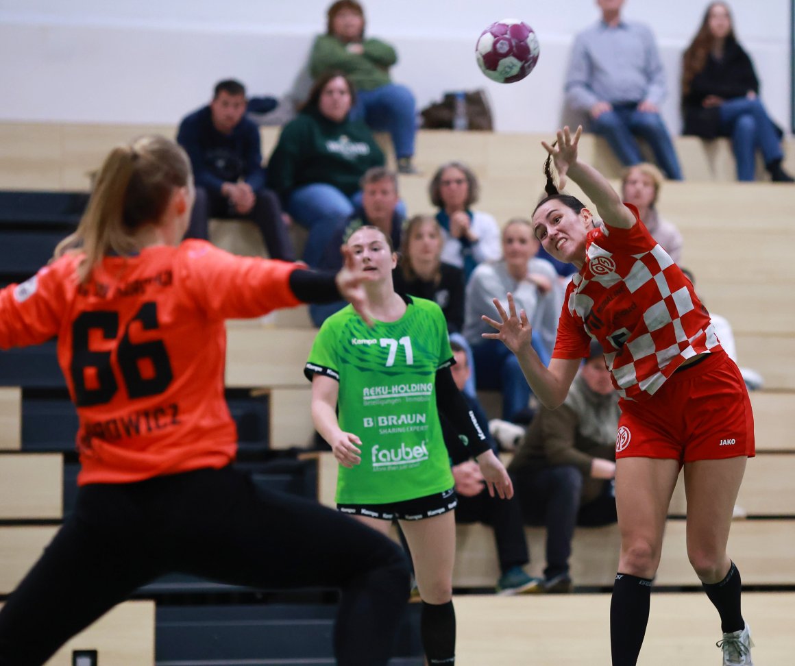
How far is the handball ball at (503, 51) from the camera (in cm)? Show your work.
Edges: (475, 51), (539, 51)
Physical size ≈ 23.9 cm
Size in the image = 539 - 475 = 64 px
Focal length ≈ 2190 px
Distance = focal length * physical size / size in the image = 2190 * 23.9 / 64 = 817.8 cm
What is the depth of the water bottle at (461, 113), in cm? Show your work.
Edges: (461, 91), (460, 131)
Physical size ≈ 31.4 cm
Size in the image = sqrt((461 - 460)^2 + (131 - 91)^2) = 40 px
Distance = focal length * physical size / size in the image = 2190 * 31.4 / 40 = 1719.2 cm
